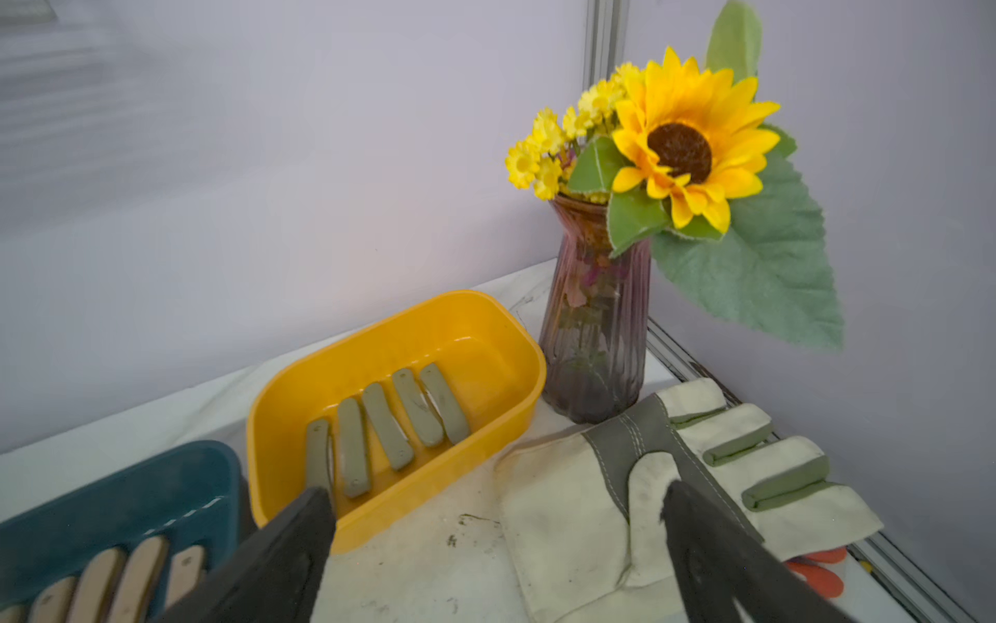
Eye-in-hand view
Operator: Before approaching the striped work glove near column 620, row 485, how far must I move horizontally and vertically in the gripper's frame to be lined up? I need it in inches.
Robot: 4.0 right, 6.1 down
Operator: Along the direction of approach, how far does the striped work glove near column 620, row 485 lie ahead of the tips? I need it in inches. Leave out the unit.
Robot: 5.1
